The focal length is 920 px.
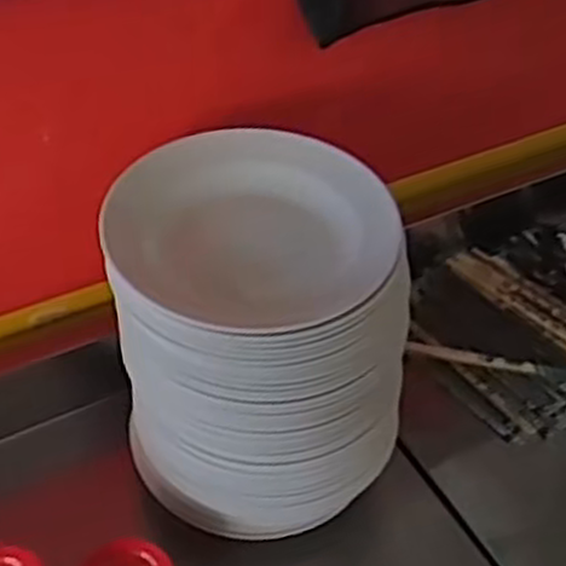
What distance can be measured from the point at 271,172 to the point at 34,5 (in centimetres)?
21.6

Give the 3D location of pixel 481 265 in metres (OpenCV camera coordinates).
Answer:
(0.224, -0.019, 1.042)

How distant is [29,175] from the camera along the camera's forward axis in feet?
2.44

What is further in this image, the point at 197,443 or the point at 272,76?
the point at 272,76

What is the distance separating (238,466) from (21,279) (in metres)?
0.25

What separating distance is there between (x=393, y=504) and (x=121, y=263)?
392 millimetres

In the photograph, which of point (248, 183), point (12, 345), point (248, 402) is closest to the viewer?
point (248, 402)

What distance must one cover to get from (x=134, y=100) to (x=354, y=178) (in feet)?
0.63

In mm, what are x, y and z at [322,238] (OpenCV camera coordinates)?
(30, -34, 707)

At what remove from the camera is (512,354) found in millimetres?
965

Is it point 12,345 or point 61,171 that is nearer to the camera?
point 61,171

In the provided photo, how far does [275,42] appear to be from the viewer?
0.79 meters

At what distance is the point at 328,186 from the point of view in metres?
0.73

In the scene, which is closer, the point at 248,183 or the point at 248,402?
the point at 248,402

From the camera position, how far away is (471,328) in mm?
996

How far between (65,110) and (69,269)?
13.7cm

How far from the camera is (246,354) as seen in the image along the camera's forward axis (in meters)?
0.64

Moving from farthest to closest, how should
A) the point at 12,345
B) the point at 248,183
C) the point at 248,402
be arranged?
1. the point at 12,345
2. the point at 248,183
3. the point at 248,402

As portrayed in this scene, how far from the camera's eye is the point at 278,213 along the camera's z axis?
72.3 centimetres

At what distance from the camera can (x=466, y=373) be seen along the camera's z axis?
0.97 metres

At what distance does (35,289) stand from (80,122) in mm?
153

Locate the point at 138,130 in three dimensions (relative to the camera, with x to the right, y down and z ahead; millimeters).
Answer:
(-120, -127, 767)

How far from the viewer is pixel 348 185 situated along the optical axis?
0.72m
